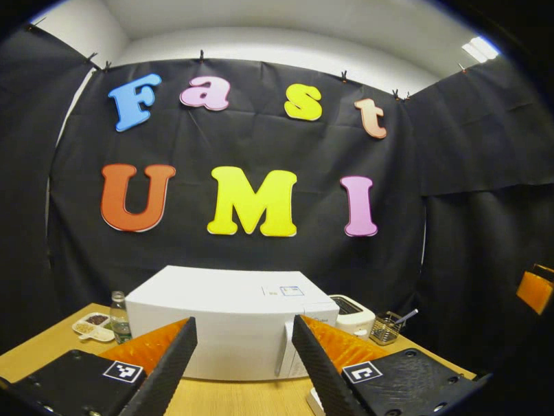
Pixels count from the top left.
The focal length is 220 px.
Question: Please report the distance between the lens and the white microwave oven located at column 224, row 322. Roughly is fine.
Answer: 32 cm.

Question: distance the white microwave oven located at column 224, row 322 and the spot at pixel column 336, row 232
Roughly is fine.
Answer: 64 cm.

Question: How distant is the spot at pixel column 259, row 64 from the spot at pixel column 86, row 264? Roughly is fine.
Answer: 129 cm.

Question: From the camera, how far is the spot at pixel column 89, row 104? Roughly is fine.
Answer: 61 cm.

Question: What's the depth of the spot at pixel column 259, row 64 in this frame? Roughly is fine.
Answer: 89 cm.

